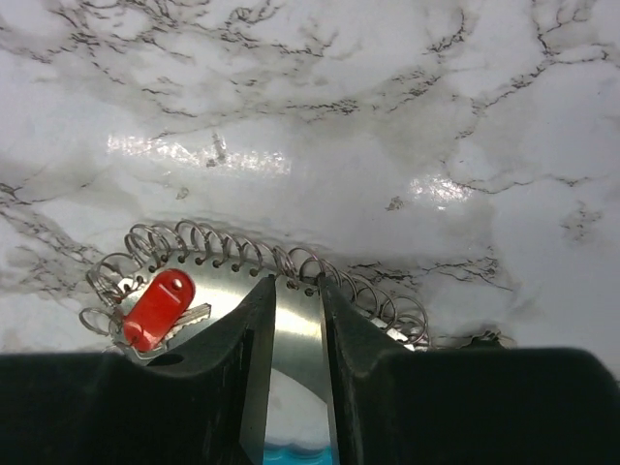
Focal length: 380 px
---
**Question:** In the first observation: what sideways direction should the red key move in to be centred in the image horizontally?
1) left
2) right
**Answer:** 2

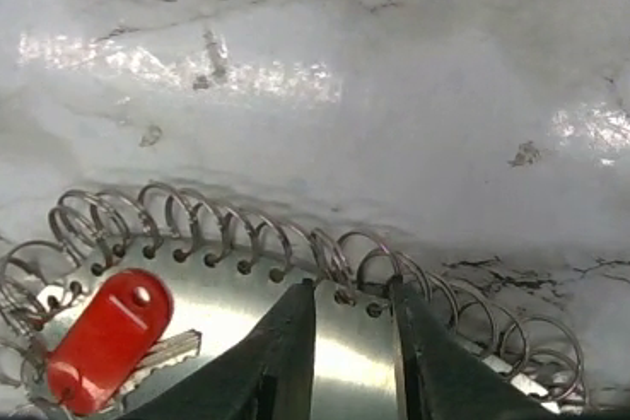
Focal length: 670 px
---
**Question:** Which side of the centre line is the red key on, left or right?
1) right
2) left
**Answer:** 2

